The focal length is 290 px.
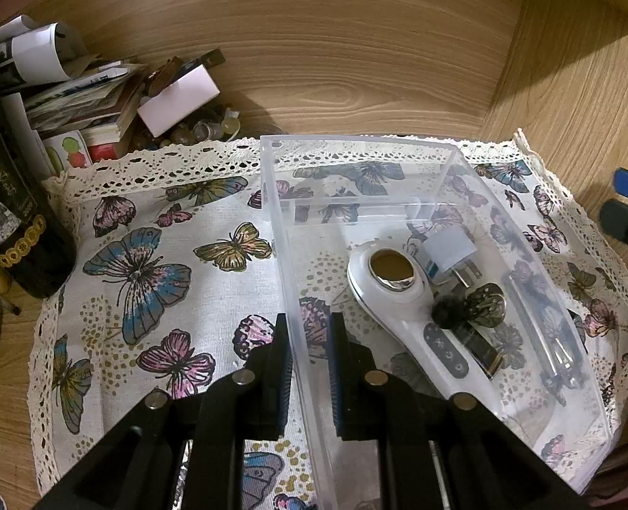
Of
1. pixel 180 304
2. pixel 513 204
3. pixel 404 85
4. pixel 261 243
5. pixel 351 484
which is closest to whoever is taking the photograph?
pixel 351 484

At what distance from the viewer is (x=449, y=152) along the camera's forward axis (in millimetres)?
213

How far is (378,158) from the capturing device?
21.5cm

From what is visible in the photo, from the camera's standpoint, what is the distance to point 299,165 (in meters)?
0.210

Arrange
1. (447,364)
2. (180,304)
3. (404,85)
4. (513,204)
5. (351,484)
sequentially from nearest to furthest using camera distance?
(351,484) < (447,364) < (180,304) < (513,204) < (404,85)

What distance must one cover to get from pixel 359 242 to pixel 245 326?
112 mm

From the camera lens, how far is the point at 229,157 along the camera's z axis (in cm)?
23.5

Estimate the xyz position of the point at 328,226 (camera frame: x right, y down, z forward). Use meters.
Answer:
(0.012, -0.024, 0.237)

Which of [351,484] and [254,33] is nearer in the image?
[351,484]

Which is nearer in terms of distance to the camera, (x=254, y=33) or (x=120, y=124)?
(x=120, y=124)

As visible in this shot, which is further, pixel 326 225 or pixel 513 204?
pixel 513 204

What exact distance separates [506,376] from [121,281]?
0.293m

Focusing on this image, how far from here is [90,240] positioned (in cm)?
20.1

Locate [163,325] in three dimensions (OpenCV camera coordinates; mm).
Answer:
(-98, 46, 165)

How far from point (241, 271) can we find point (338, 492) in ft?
0.519

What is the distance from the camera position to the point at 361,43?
27.2 cm

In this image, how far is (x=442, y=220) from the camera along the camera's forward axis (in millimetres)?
234

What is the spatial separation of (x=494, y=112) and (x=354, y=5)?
11.86 inches

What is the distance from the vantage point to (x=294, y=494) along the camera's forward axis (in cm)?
11.5

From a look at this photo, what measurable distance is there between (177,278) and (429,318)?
17.1 cm

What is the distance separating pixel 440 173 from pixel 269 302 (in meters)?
0.181

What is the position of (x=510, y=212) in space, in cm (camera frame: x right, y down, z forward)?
(23.9, -5.1, 28.8)

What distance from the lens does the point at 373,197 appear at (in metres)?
0.235
